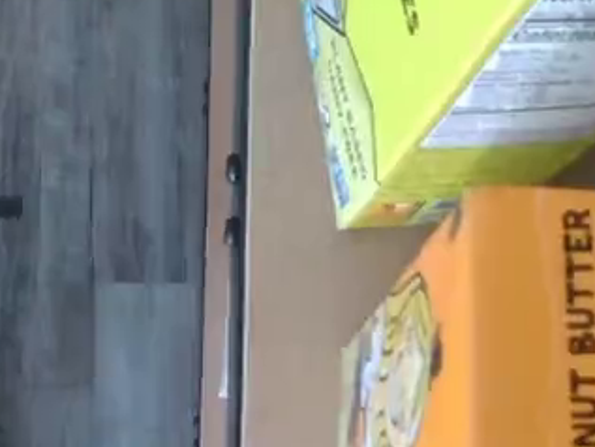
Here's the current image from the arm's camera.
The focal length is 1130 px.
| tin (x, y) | can't see any tin |
